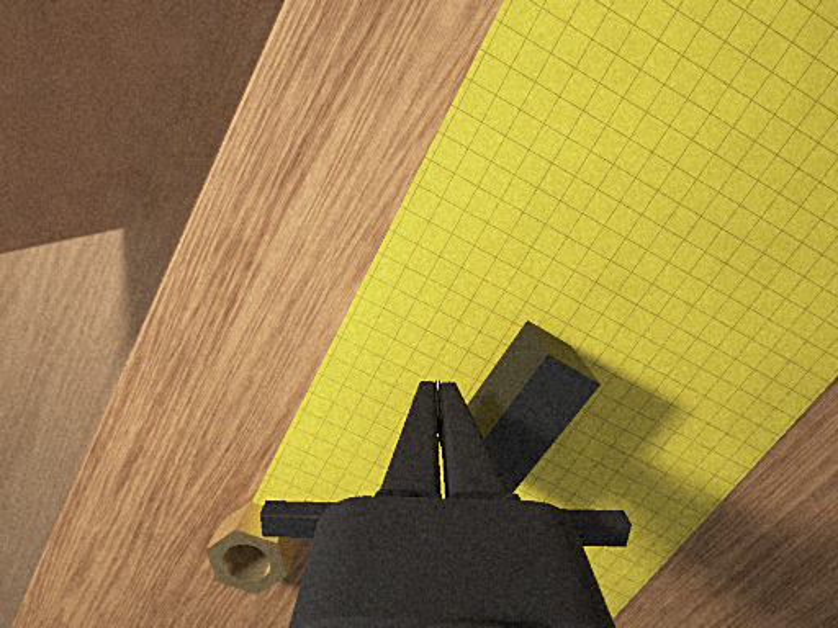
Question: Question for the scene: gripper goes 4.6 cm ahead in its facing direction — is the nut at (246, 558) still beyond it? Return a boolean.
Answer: false

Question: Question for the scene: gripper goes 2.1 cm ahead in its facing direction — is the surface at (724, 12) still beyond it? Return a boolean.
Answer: true

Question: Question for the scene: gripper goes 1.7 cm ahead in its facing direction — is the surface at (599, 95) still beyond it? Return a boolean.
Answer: true

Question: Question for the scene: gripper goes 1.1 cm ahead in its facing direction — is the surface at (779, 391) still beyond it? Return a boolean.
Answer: true

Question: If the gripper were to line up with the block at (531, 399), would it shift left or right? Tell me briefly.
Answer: The side of the gripper that the block at (531, 399) is on is the right.

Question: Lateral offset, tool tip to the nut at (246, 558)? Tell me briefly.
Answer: Relative to the jaws, the side-to-side position of the nut at (246, 558) is 10.4 cm left.

